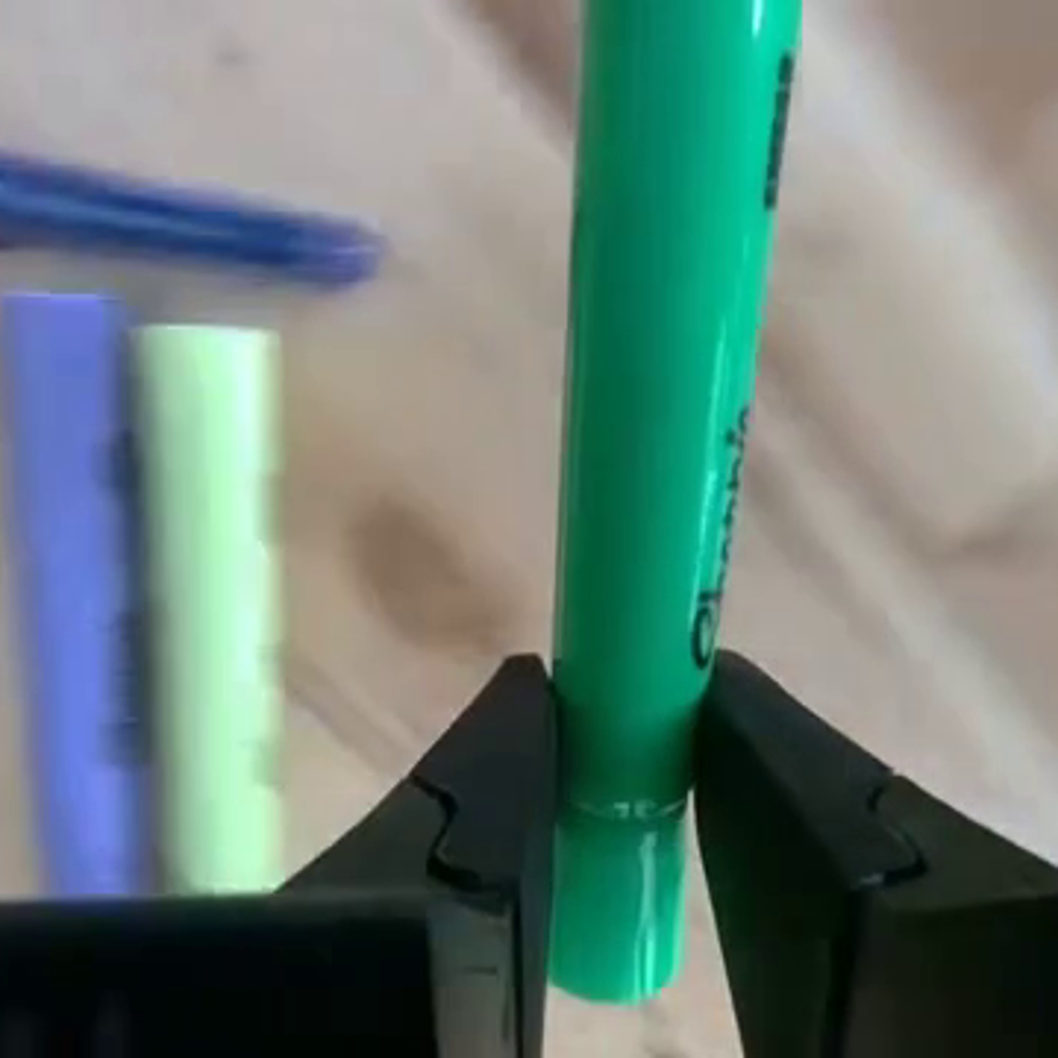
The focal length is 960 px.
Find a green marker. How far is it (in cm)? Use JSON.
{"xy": [686, 57], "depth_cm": 7.2}
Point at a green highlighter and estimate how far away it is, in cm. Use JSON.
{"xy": [204, 365], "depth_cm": 13.9}
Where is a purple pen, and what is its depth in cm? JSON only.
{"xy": [60, 327], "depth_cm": 14.0}
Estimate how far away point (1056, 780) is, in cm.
18.3
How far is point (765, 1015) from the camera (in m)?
0.08
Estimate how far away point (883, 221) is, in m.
0.15
